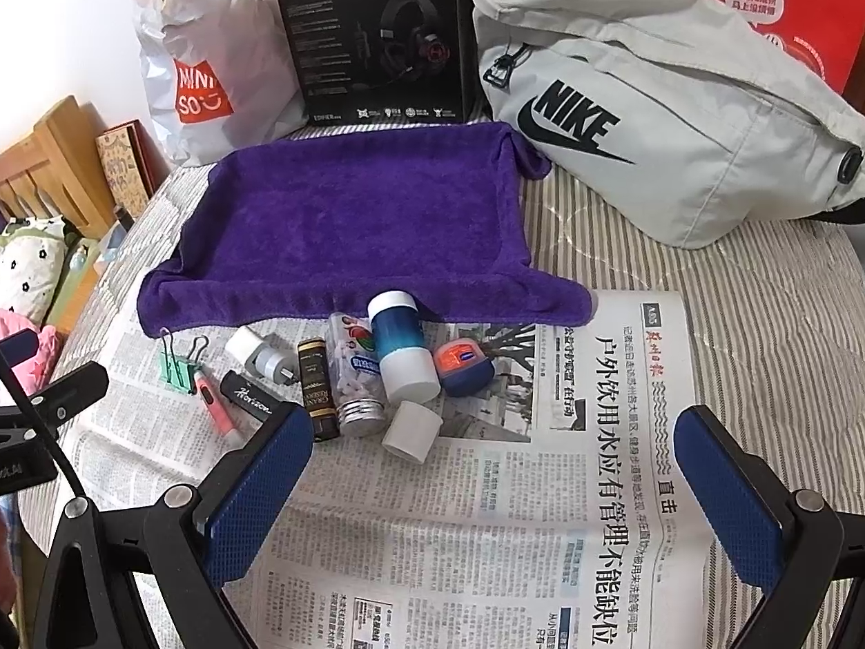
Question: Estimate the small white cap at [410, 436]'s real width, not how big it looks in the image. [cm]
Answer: roughly 2.7 cm

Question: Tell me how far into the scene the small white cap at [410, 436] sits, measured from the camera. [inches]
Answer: Roughly 9.2 in.

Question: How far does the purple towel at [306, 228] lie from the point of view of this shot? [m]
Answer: It's about 0.372 m away.

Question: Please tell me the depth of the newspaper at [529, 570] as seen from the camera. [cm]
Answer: The camera is 19.8 cm from the newspaper at [529, 570].

